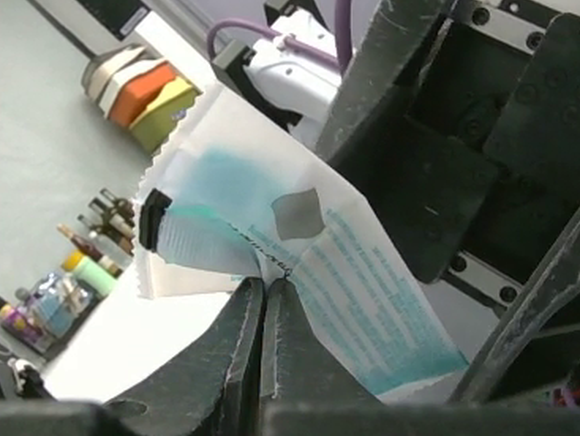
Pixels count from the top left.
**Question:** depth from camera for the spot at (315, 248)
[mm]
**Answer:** 139

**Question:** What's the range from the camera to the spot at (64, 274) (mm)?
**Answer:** 2384

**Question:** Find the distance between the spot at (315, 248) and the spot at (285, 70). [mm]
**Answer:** 331

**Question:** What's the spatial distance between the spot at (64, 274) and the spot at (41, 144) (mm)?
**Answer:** 574

